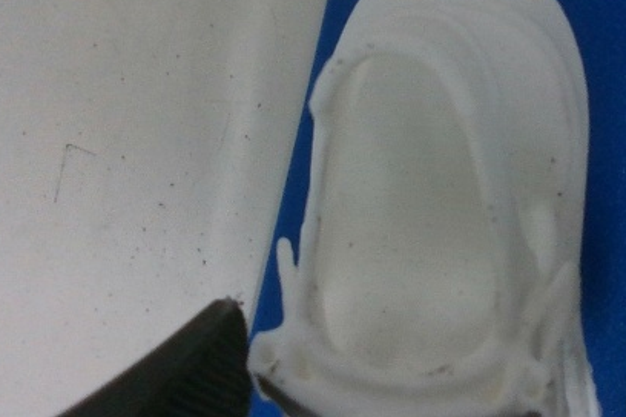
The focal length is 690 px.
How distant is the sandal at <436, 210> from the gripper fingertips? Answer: 2.9 cm
